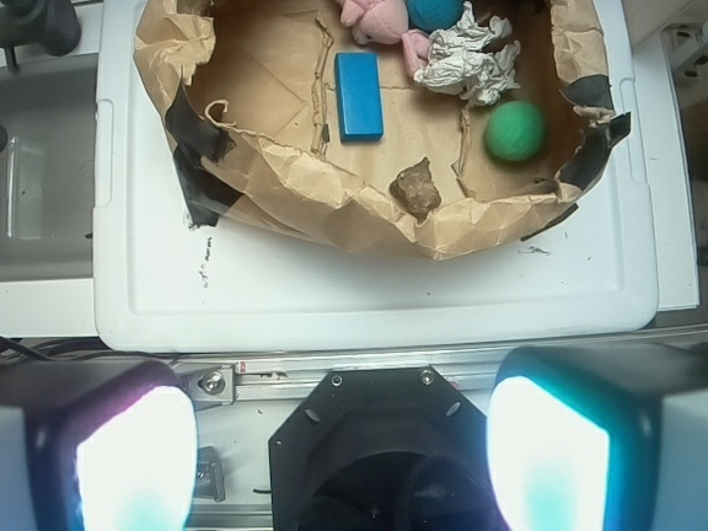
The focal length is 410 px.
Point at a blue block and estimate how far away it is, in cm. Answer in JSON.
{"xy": [357, 96], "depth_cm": 29.1}
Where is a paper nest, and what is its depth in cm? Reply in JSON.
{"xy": [470, 62], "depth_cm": 26.3}
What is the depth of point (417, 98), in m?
0.300
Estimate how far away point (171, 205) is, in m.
0.301
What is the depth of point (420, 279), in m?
0.297
